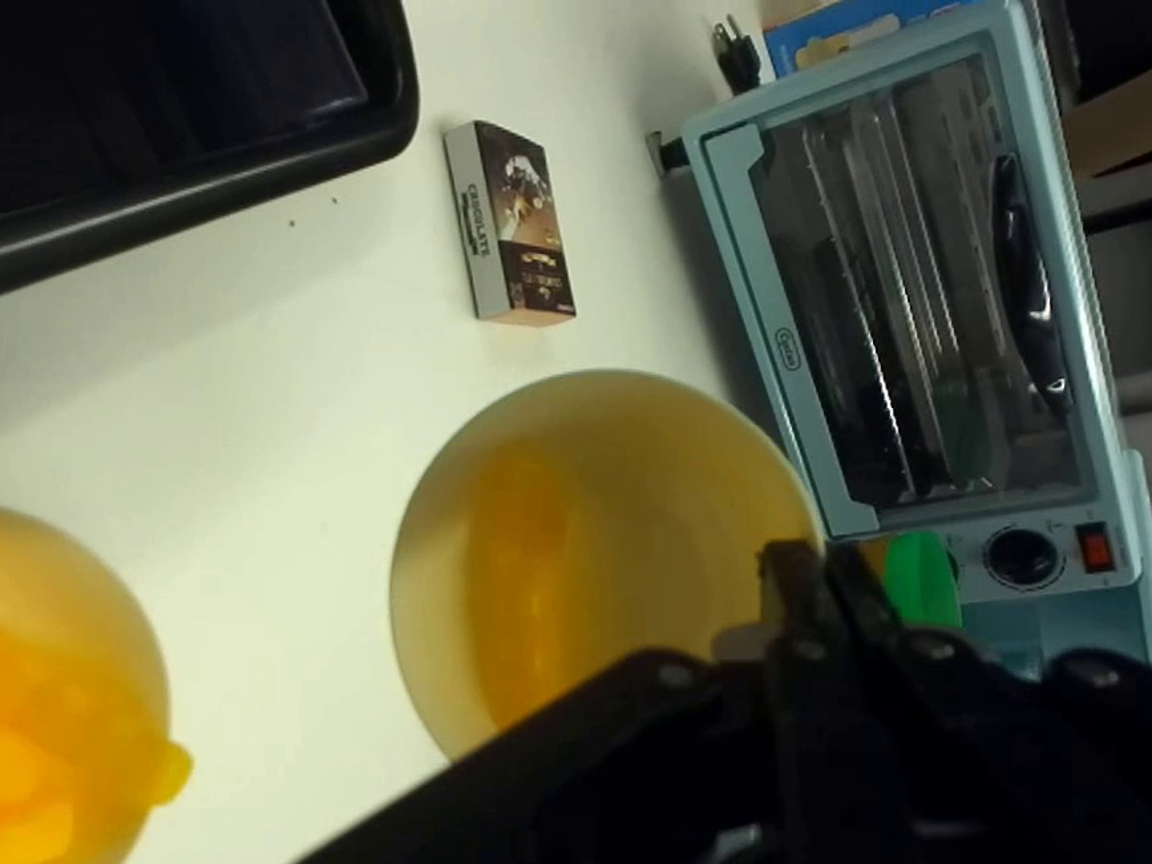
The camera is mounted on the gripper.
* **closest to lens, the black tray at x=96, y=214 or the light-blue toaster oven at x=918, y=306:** the black tray
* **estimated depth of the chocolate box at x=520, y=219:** 394 millimetres
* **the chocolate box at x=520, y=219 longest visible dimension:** 80 millimetres
